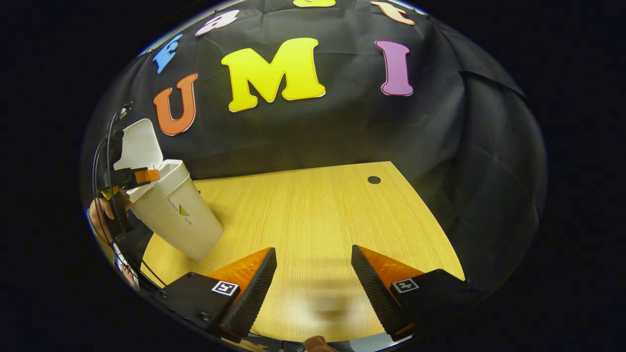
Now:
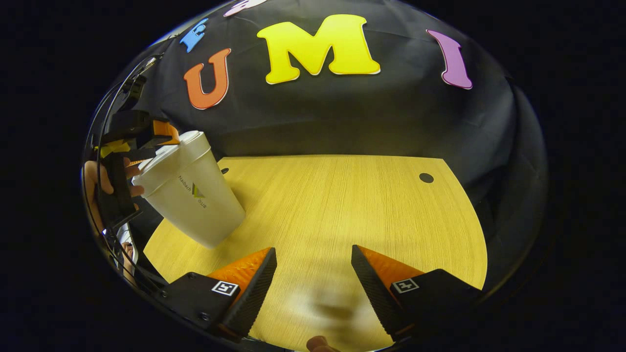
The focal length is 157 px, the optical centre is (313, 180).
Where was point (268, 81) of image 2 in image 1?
[230, 109]
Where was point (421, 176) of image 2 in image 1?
[369, 179]
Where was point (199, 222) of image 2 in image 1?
[187, 238]
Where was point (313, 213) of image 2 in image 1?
[280, 221]
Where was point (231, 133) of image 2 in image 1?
[199, 157]
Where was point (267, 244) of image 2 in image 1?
[246, 250]
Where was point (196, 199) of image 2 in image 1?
[183, 217]
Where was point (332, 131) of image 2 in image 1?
[288, 150]
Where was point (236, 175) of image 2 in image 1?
[210, 196]
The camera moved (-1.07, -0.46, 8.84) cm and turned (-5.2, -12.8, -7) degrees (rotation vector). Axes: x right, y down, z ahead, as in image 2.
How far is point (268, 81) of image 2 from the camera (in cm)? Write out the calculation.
Same point in image 1: (230, 109)
Lens distortion: too large to triangulate
Estimated depth ~ 41.5 cm
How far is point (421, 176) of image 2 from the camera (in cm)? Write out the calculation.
Same point in image 1: (369, 179)
Lens distortion: too large to triangulate
Estimated depth ~ 44.6 cm
